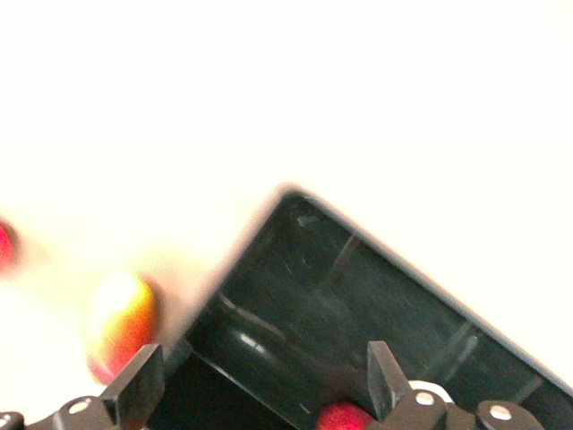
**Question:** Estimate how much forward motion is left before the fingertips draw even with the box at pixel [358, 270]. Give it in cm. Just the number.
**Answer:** 17.9

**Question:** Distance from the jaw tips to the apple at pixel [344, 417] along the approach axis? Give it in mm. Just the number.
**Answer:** 176

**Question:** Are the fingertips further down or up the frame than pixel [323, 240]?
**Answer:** Down.

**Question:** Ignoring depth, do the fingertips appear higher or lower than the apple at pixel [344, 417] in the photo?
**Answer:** Higher.

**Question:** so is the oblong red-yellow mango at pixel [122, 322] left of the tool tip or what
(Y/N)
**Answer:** Y.

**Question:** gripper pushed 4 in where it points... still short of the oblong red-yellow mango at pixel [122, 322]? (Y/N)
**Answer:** Y.

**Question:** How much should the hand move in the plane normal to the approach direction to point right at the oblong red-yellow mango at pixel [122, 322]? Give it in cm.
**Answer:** left 15.1, down 5.2

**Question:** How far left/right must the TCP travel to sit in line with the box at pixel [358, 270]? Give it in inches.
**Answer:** right 3.1

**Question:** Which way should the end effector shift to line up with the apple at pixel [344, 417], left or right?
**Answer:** right

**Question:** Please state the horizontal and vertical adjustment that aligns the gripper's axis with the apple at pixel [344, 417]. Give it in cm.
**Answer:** right 6.6, down 15.8

